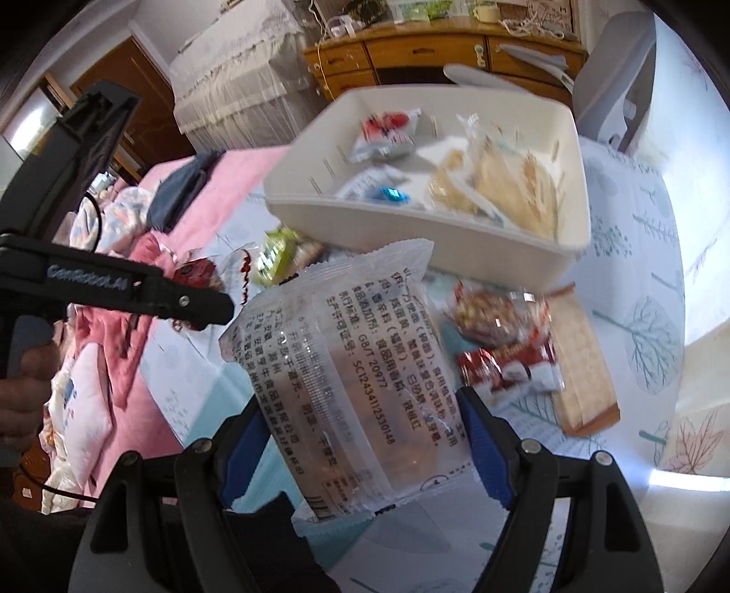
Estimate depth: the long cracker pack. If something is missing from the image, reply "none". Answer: About 17.5 cm from the camera.
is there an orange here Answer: no
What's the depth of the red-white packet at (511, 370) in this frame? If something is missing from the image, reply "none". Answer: About 19.2 cm from the camera.
